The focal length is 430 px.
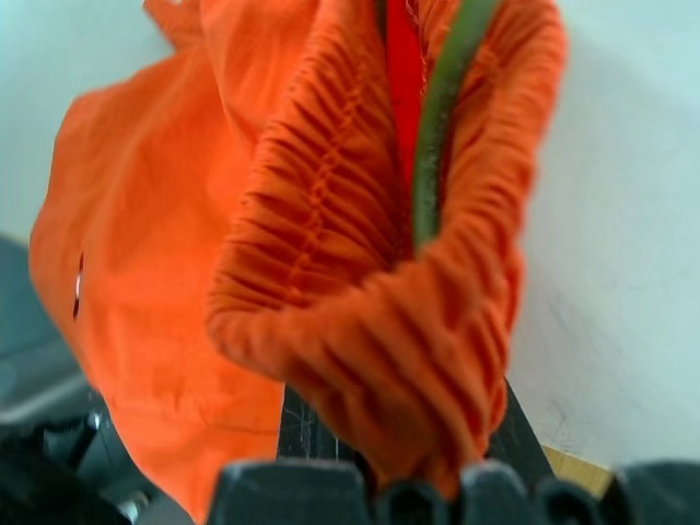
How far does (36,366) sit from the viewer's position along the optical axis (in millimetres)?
442

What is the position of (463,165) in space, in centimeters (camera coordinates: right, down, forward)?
(2.8, -2.3, 10.2)

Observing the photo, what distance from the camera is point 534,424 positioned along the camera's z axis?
0.620 ft

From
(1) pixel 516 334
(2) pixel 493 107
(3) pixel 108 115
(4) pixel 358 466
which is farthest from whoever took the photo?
(3) pixel 108 115

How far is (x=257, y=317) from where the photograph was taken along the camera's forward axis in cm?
9.7

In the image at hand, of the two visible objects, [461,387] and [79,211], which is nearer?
[461,387]

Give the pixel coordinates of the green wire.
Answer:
(439, 120)

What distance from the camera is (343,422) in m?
0.084

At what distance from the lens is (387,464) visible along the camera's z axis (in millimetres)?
82

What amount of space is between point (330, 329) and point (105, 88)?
1.019 feet

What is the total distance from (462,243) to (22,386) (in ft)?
1.630

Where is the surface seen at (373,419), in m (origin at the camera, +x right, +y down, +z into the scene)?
(0.006, 0.031, 0.084)

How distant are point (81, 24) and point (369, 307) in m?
0.418

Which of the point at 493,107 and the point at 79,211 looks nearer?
the point at 493,107

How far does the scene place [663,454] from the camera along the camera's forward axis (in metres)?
0.180

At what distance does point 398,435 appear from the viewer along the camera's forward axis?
8.4cm

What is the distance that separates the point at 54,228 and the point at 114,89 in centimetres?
10.6

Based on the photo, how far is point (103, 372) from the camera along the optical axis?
0.668 ft
